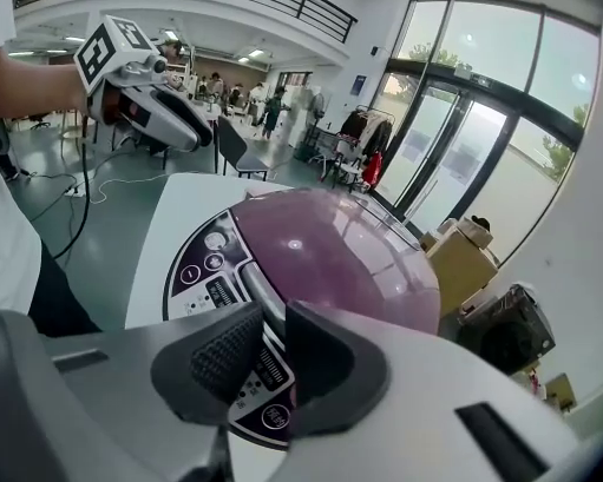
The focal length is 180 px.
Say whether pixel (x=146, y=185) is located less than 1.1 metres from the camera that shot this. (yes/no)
no
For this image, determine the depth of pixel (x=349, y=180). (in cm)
322.1 centimetres
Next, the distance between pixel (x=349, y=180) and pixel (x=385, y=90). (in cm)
207.0 centimetres
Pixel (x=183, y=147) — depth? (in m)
0.147 metres
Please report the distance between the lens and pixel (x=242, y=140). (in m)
1.202 metres
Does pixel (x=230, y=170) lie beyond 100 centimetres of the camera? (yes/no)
yes
